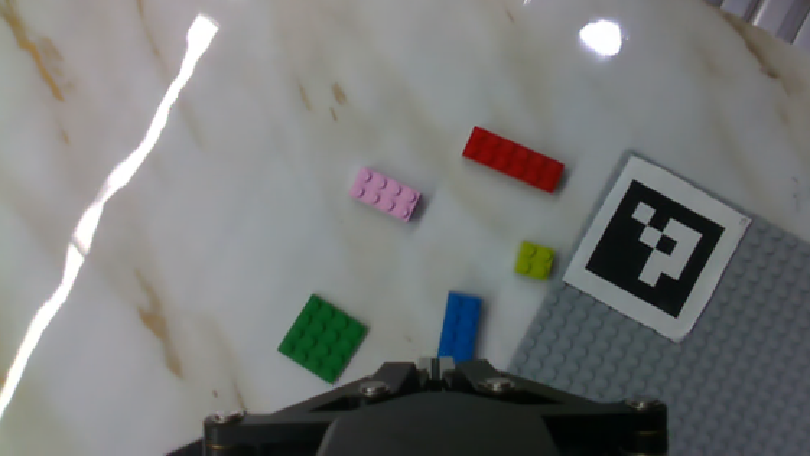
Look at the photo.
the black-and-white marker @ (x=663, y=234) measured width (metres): 0.066
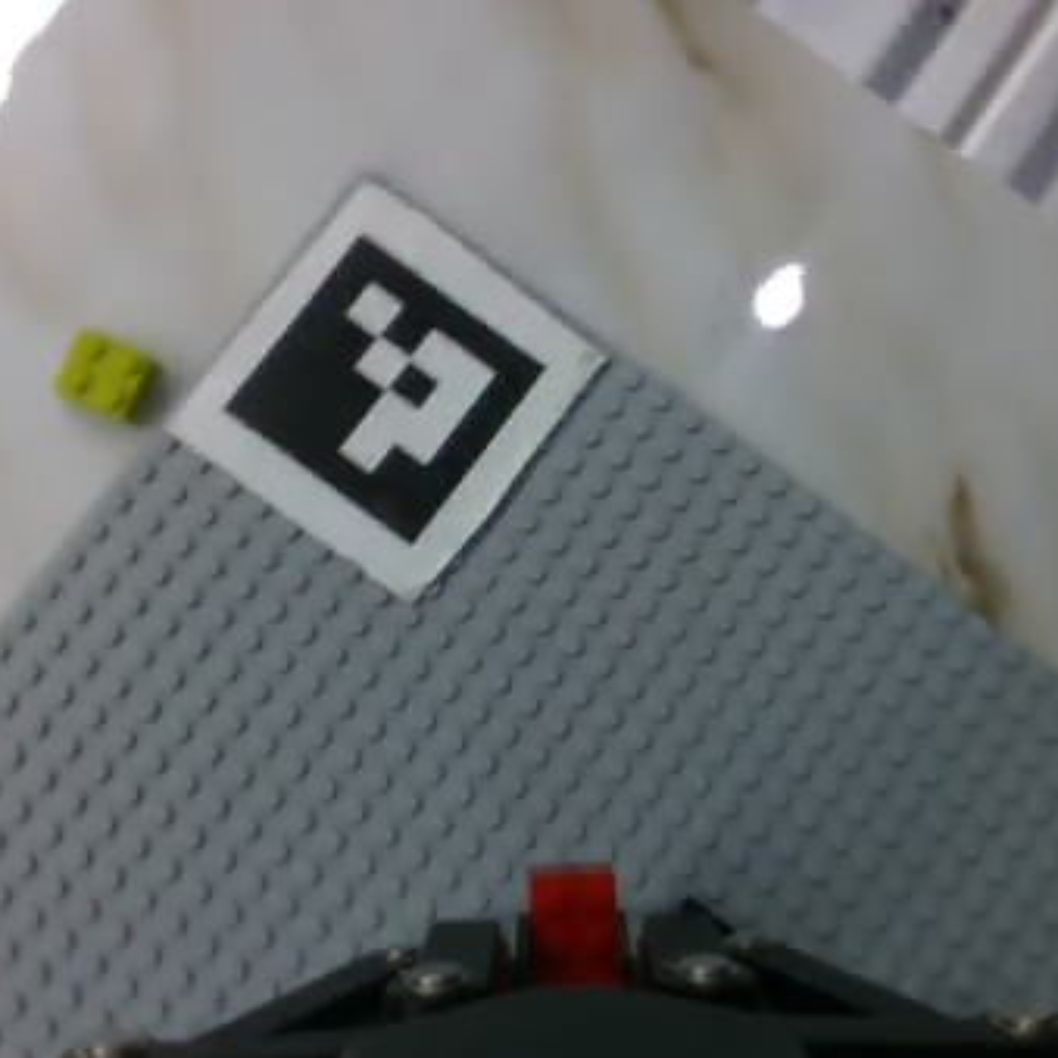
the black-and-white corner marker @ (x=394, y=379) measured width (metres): 0.066
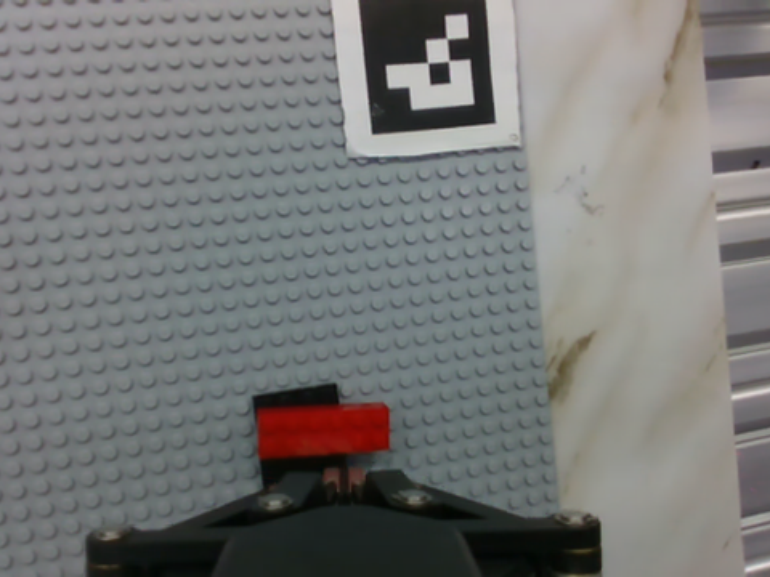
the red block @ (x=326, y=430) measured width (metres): 0.017
